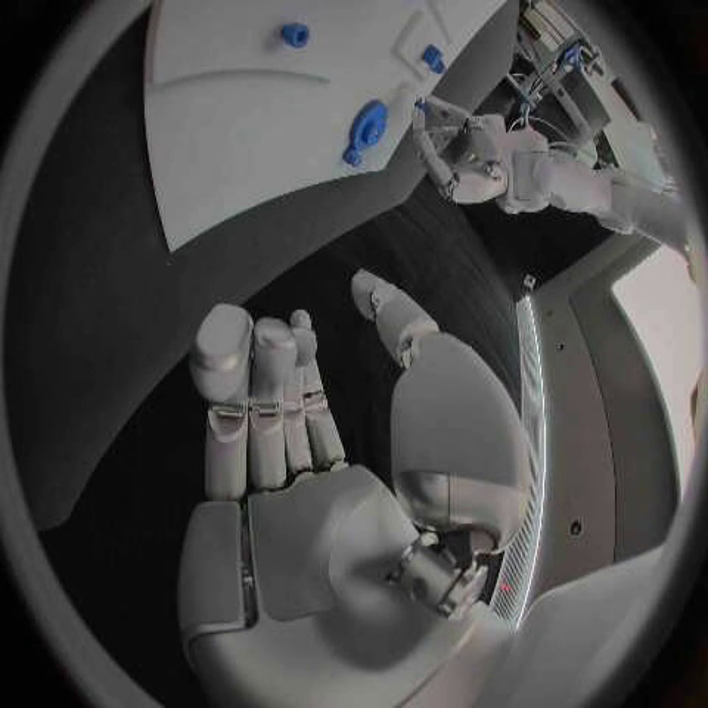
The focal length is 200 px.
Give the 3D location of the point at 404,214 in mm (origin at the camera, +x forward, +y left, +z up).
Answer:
(1549, -493, 976)

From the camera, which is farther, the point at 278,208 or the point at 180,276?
the point at 278,208

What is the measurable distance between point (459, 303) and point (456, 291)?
0.097m

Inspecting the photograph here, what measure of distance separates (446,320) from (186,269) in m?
1.431

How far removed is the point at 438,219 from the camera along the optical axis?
177.3 centimetres

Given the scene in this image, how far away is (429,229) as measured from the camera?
1.632 metres

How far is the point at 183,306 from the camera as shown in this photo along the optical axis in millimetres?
194

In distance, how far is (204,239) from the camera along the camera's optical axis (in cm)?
16.4

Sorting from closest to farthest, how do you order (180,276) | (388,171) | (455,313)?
1. (180,276)
2. (388,171)
3. (455,313)

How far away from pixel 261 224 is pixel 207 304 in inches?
4.67

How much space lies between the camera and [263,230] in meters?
0.237

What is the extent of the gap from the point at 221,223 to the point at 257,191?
0.162ft

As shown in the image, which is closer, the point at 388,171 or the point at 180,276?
the point at 180,276

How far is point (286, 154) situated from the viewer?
154 millimetres

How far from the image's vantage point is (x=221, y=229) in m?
0.177

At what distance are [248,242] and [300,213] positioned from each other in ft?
0.305

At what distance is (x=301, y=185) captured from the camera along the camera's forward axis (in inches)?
8.29

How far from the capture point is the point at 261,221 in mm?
222

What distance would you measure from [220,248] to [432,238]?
6.011ft

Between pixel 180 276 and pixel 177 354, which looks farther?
pixel 177 354

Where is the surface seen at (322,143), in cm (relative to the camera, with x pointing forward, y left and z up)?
(17.6, 3.0, 18.9)

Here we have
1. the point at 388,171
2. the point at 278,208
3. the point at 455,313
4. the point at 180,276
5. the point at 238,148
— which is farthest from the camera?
the point at 455,313

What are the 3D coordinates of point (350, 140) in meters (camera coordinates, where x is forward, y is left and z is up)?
(0.203, -0.002, 0.222)
